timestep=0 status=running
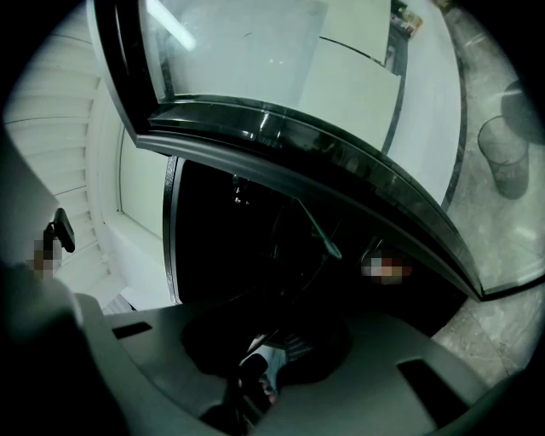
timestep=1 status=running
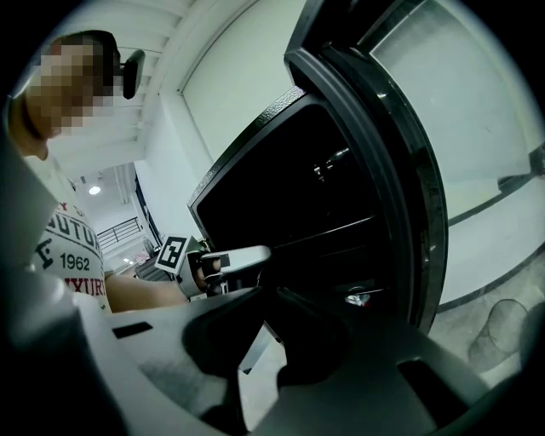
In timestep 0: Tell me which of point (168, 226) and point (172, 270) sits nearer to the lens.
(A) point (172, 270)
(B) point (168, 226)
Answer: (B)
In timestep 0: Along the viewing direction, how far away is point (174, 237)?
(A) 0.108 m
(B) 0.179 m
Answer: (B)
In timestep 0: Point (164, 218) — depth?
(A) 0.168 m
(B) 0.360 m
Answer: (A)
